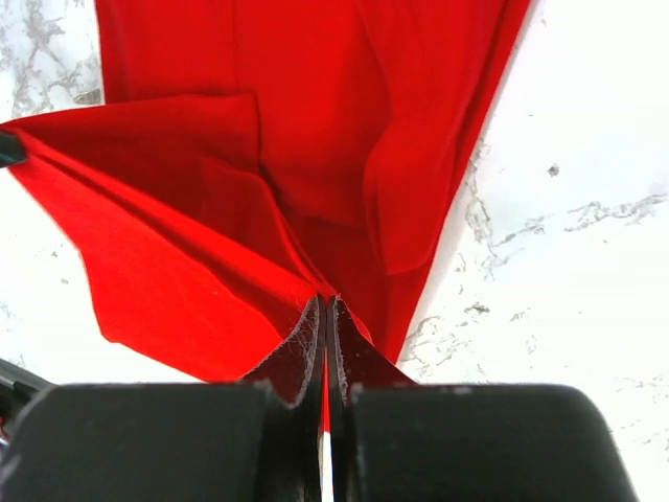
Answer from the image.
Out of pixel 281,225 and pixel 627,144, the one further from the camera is pixel 281,225.
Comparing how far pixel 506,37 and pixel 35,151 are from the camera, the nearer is pixel 506,37.
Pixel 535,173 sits 19cm from the camera.
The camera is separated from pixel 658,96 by 16cm.
